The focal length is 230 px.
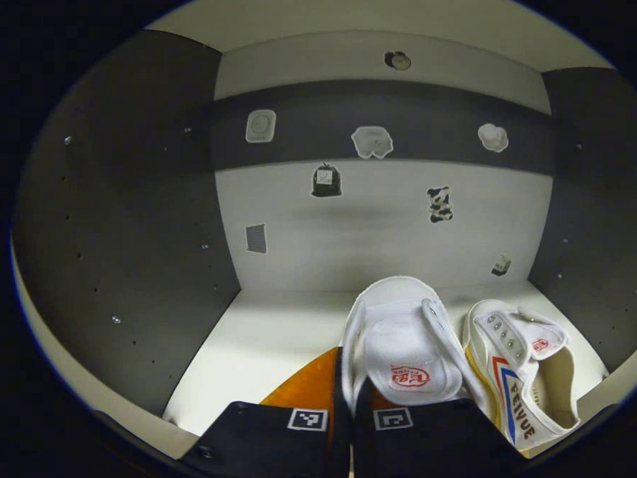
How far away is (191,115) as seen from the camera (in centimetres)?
21.1

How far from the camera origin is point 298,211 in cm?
29.5

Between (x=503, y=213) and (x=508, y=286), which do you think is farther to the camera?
(x=508, y=286)

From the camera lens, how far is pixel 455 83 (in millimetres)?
181

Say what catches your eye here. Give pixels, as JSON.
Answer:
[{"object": "held shoe", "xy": [403, 346]}]

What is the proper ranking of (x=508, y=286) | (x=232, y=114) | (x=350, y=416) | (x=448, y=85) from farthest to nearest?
(x=508, y=286), (x=232, y=114), (x=448, y=85), (x=350, y=416)

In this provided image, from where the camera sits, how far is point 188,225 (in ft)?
0.79

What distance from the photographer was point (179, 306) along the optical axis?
21.2 centimetres

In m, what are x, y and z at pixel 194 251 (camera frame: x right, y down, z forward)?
(-0.154, 0.017, 0.252)

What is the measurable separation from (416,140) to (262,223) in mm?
234

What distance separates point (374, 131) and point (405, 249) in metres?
0.18

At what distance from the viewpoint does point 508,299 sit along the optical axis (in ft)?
0.84

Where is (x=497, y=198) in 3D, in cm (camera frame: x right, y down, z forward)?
(24.5, -6.6, 24.1)

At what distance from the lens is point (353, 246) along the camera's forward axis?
0.31m

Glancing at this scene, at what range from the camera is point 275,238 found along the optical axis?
0.32 metres

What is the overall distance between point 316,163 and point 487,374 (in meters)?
0.32

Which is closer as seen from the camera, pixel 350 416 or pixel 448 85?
pixel 350 416

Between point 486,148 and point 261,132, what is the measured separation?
0.29 metres
